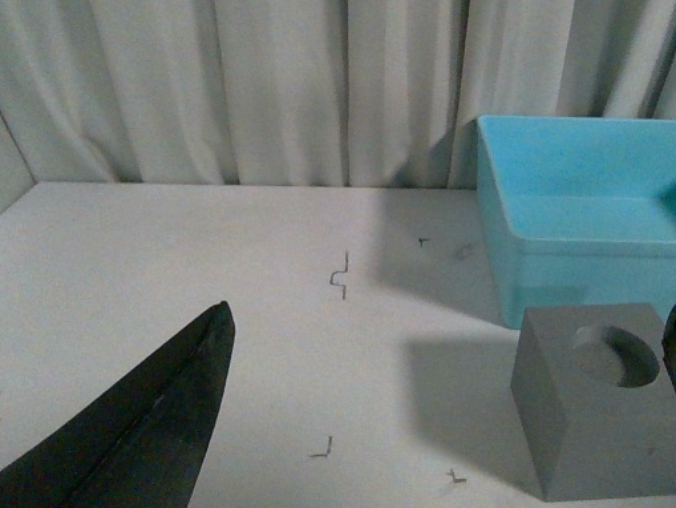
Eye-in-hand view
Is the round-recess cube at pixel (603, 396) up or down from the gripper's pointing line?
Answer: down
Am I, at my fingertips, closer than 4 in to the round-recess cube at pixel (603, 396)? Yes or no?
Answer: no
